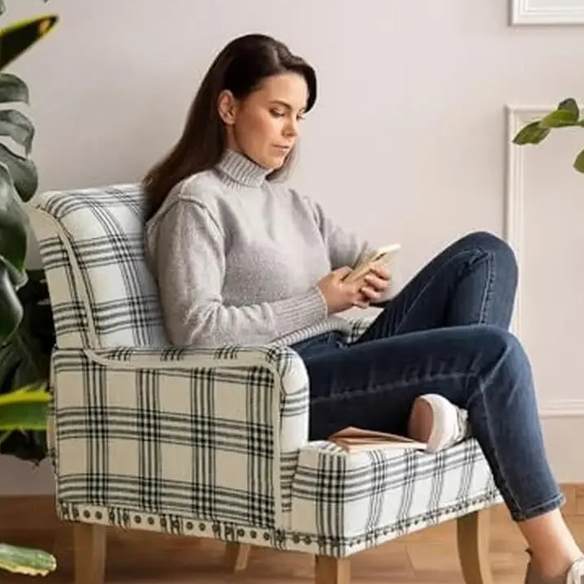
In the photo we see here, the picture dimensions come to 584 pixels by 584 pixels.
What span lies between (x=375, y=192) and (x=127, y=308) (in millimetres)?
842

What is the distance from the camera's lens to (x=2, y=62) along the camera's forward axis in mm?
1376

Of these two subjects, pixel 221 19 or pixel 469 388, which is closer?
pixel 469 388

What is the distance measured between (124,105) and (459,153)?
752 millimetres

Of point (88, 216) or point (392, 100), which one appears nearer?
point (88, 216)

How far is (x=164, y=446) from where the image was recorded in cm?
266

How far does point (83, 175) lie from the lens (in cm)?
338

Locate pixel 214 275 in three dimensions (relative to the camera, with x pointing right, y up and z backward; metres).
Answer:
(-0.14, 0.03, -2.70)

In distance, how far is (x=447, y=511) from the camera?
269 cm

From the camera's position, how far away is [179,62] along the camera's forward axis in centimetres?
334

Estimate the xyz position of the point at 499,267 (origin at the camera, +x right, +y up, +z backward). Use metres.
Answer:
(0.39, 0.05, -2.89)

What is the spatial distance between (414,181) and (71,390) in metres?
1.02

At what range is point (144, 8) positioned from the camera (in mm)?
3325

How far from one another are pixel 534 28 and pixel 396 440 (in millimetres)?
1224

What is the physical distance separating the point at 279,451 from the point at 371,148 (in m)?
1.07

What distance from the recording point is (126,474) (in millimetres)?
2713

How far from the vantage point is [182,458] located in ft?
8.67

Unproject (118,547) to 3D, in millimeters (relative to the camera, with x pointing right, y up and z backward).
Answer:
(-379, -558, -3323)

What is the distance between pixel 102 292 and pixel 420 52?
1038 millimetres

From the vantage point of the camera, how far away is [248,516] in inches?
101
